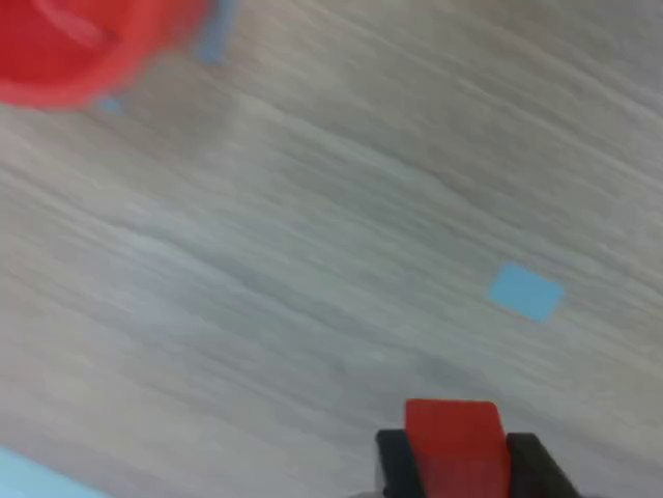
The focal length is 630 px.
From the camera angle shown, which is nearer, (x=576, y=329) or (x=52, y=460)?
(x=576, y=329)

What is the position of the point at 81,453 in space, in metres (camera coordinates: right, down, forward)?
(-0.134, 0.109, 0.345)

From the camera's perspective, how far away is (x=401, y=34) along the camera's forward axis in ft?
0.77

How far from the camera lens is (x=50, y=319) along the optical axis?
31.3 cm

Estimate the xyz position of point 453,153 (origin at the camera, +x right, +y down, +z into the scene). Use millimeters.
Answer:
(49, -39, 251)

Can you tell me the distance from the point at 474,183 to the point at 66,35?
16.6cm

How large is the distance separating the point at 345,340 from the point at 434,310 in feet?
0.14

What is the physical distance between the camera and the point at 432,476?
14.8cm

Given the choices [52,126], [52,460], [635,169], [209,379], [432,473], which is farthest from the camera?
[52,460]

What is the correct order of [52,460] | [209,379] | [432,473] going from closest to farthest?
1. [432,473]
2. [209,379]
3. [52,460]

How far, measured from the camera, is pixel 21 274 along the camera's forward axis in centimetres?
30.4

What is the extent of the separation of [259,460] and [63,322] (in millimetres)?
120

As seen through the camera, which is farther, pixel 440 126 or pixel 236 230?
pixel 236 230

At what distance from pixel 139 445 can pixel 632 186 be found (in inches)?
10.53

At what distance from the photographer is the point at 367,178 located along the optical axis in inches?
10.26

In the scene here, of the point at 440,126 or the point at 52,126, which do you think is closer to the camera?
the point at 440,126

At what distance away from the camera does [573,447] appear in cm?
29.9

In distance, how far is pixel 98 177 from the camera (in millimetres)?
278

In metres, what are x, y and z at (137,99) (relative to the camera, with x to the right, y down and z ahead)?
(-0.079, -0.062, 0.261)

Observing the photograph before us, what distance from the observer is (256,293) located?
11.43 inches

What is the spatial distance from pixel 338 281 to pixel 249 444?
4.19 inches

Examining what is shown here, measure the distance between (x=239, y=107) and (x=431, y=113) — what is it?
77 millimetres

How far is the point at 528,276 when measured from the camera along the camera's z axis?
0.879ft
